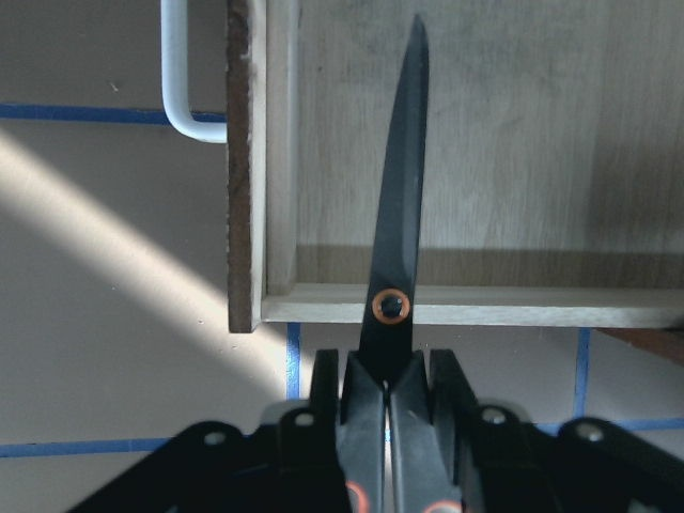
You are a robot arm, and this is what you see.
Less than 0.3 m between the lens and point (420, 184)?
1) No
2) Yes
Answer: 2
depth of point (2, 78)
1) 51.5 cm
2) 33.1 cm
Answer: 2
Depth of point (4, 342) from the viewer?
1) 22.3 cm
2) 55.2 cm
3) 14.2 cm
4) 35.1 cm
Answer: 4
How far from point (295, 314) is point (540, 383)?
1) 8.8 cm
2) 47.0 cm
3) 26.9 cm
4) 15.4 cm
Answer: 3
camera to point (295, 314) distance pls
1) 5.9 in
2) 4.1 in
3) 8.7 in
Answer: 3
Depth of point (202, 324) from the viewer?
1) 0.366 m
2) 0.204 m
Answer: 1
